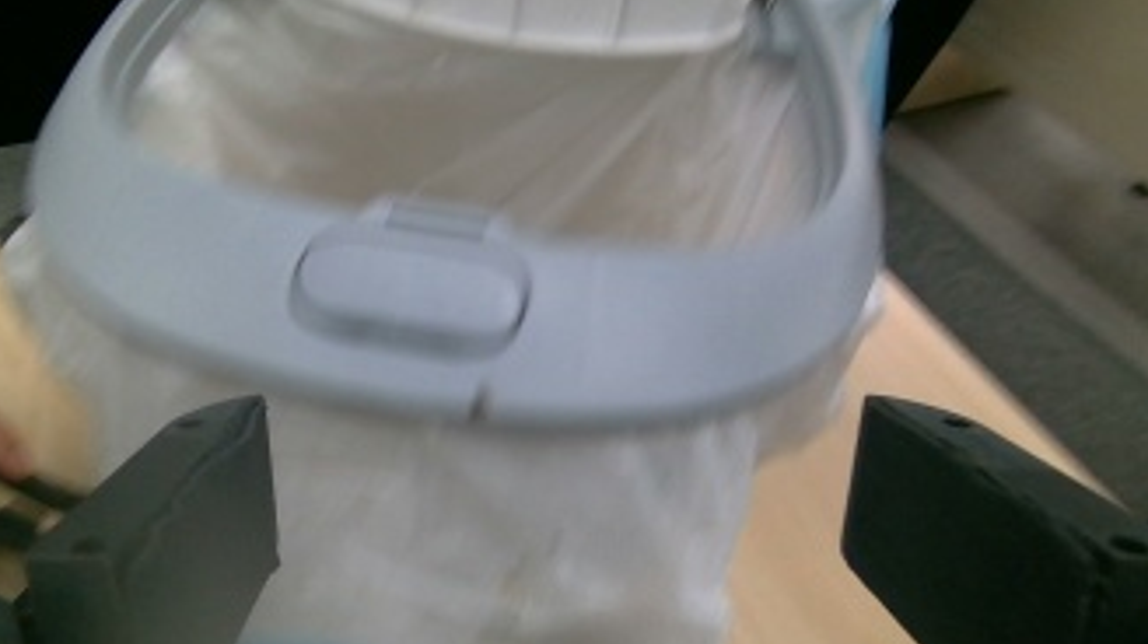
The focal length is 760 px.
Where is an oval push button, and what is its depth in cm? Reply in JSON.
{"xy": [428, 299], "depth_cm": 13.5}
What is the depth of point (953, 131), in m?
1.778
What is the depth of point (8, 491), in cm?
30.8
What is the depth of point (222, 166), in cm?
22.7
